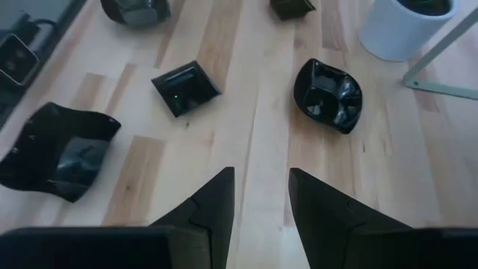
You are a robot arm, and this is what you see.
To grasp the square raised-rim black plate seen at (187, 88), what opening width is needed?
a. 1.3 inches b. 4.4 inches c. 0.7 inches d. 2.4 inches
d. 2.4 inches
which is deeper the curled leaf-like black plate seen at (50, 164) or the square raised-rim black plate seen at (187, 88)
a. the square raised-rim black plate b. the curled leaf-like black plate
a. the square raised-rim black plate
